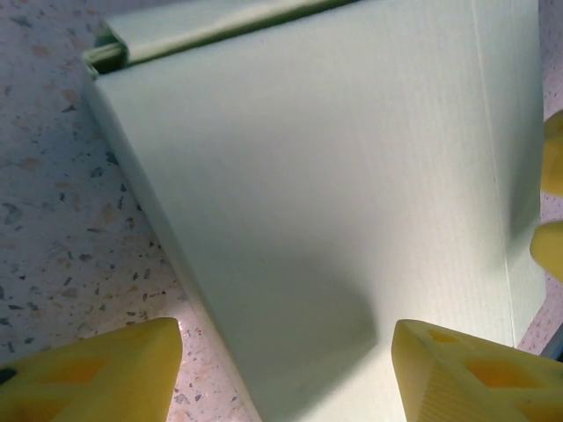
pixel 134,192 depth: 3.8 inches
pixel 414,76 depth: 3.6 inches
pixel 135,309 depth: 4.0 inches
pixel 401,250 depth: 3.9 inches
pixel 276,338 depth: 3.3 inches
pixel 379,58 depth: 3.3 inches
